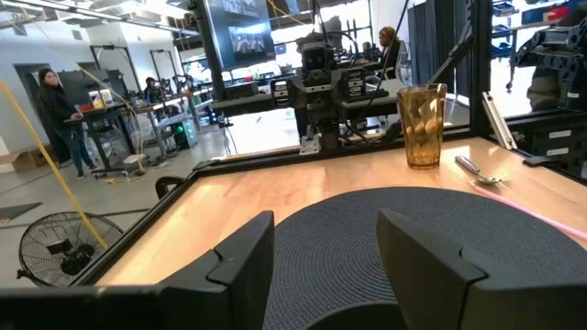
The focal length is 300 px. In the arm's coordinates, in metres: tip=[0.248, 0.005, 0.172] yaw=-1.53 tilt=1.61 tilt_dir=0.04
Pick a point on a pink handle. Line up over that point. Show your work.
Pink handle: at (567, 229)
Where the gripper would land: below the image
Gap right in the image ≈ 0.290 m
Gap up in the image ≈ 0.219 m
Image right, in the arm's axes = (cos(yaw), sin(yaw)) = (cos(-1.53), sin(-1.53)) = (0.041, -0.999)
Image up, in the arm's axes = (-sin(yaw), cos(yaw)) = (0.999, 0.041)
Move = gap right × image right + gap up × image up = 0.290 × (0.041, -0.999) + 0.219 × (0.999, 0.041) = (0.231, -0.281) m
Target = tip + move = (0.248, 0.005) + (0.231, -0.281) = (0.479, -0.276) m
Distance to move = √(0.231² + (-0.281)²) = 0.364 m
Lined up before moving (within 0.02 m)? 0.364 ≥ 0.02, so no
